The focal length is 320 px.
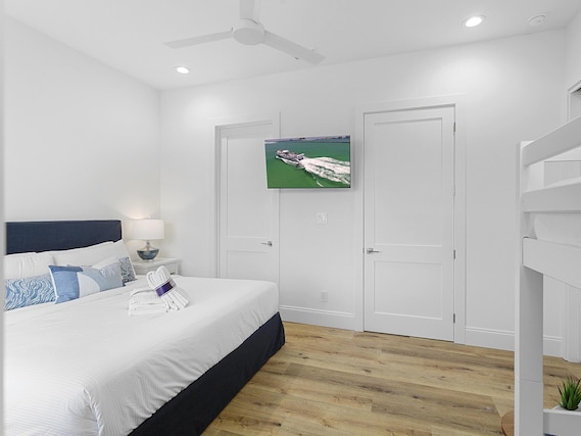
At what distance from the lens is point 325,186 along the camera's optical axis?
3394mm

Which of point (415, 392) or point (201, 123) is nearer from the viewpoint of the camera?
point (415, 392)

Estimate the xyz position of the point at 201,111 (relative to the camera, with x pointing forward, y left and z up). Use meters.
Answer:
(4.06, 1.11, 1.33)

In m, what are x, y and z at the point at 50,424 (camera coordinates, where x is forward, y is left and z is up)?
(1.16, 0.84, -0.72)

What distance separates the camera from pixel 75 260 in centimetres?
279

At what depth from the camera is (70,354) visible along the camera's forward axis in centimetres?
145

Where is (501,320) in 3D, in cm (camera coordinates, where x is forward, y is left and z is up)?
(288, -195, -94)

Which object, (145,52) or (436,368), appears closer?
(436,368)

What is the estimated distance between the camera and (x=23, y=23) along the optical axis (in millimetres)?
2838

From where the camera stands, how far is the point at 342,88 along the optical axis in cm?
342

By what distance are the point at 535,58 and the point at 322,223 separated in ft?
8.05

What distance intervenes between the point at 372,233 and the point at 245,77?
2340 millimetres

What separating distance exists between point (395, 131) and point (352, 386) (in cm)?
238

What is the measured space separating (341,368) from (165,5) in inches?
126

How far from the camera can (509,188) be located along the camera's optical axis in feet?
9.32

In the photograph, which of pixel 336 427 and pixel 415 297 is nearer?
pixel 336 427

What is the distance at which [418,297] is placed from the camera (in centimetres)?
317

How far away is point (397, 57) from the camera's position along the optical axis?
320cm

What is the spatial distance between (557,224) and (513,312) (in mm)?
2312

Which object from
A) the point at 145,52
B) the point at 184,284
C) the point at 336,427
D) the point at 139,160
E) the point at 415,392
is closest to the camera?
the point at 336,427

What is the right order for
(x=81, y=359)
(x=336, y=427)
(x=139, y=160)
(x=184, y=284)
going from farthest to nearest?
(x=139, y=160), (x=184, y=284), (x=336, y=427), (x=81, y=359)

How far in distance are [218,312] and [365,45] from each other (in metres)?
2.74

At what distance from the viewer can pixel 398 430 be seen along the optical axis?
1806 mm
